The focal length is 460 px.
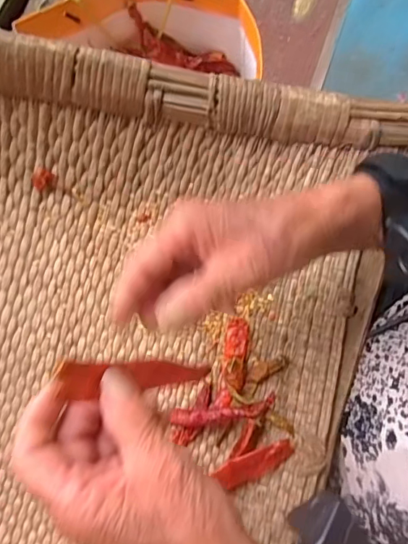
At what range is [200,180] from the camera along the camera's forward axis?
15.30 inches

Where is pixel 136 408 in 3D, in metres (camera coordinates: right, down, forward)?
(-0.034, 0.068, 0.229)

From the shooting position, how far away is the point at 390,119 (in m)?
0.361

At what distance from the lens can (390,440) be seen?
0.292 meters

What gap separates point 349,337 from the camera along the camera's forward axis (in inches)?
13.98

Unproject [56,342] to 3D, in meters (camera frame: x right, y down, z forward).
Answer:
(-0.119, 0.057, 0.374)

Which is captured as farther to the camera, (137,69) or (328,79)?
(328,79)

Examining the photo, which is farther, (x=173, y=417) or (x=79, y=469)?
(x=173, y=417)

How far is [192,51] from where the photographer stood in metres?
0.633

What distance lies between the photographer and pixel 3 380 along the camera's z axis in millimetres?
367

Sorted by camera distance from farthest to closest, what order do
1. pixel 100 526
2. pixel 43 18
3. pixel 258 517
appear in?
1. pixel 43 18
2. pixel 258 517
3. pixel 100 526

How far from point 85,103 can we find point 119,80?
0.033 metres

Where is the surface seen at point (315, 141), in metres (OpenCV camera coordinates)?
(0.088, -0.104, 0.368)

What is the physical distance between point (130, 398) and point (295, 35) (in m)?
0.835

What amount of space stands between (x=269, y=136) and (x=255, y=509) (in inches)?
10.99

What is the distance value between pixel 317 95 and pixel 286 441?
259 millimetres

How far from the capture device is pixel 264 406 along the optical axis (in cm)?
32.8

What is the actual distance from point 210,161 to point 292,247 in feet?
0.521

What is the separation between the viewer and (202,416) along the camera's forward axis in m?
0.340

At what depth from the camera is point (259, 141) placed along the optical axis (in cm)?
37.3

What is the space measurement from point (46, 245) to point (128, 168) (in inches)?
3.76

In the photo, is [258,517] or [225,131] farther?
[225,131]

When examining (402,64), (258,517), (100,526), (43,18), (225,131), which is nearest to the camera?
(100,526)
